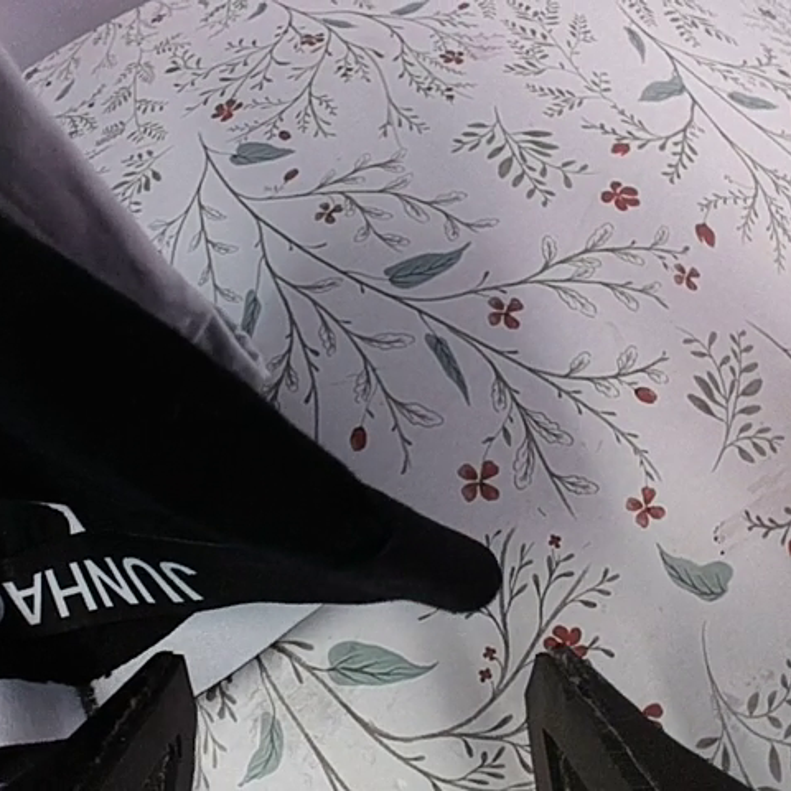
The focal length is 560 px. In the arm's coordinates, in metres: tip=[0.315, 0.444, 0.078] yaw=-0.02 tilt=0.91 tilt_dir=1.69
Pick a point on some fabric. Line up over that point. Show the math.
Fabric: pixel (396, 124)
Spot straight below the gripper: (399, 664)
Gap right in the picture ≈ 0.011 m
Gap up in the picture ≈ 0.227 m
Picture right, in the arm's axes = (cos(yaw), sin(yaw)) = (cos(-0.02), sin(-0.02)) = (1.000, -0.020)
Picture up, in the arm's axes = (-sin(yaw), cos(yaw)) = (0.020, 1.000)
Move = gap right × picture right + gap up × picture up = 0.011 × (1.000, -0.020) + 0.227 × (0.020, 1.000) = (0.016, 0.227) m
Target = tip + move = (0.315, 0.444) + (0.016, 0.227) = (0.331, 0.671) m
Length of the move = √(0.016² + 0.227²) = 0.228 m
Already lined up (within 0.02 m)? 0.228 ≥ 0.02, so no
